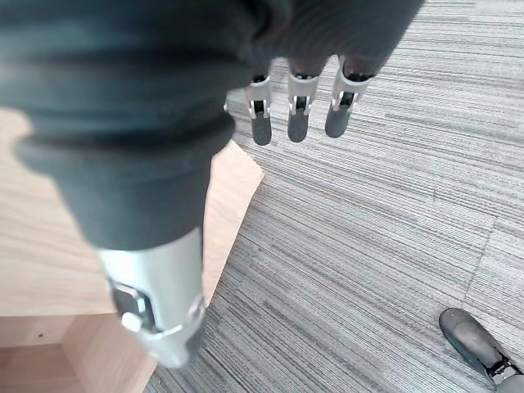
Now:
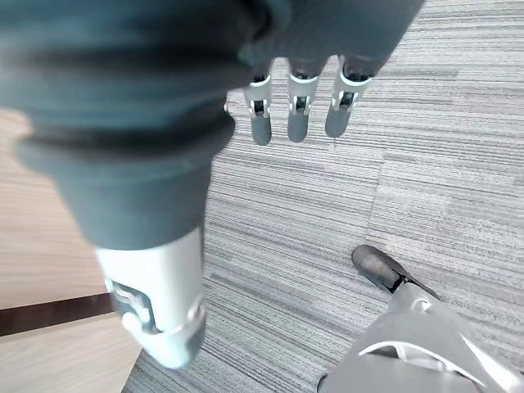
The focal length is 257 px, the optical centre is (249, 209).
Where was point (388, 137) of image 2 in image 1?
[501, 205]
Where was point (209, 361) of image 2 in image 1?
out of view
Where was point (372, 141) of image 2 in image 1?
[482, 205]
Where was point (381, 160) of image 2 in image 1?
[489, 228]
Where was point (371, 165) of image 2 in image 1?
[476, 231]
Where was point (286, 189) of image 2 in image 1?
[367, 232]
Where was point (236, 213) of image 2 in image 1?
[301, 243]
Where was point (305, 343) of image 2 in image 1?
out of view
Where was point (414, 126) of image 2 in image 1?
out of view
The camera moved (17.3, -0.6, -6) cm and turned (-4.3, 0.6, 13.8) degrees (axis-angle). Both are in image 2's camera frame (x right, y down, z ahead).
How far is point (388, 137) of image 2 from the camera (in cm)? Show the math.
Match in image 1: (501, 205)
Lens distortion: small
Corrected for the turn = (501, 205) rotated by (4.3, -0.6, -13.8) degrees = (488, 126)
Shift in x = 488 − 388 = 100 px
Pixels from centre = 488 − 249 = 239 px
Depth = (focal length × move right − pixels from centre × move ahead) ÷ shift = (257 × 17.3 − 239 × (-6)) ÷ 100 = (4446.1 − (-1434)) ÷ 100 = 5880.1 ÷ 100 = 58.8 cm
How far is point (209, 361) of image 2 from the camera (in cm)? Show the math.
Match in image 1: out of view, so can't triangulate
Estimated depth ≈ 70.7 cm
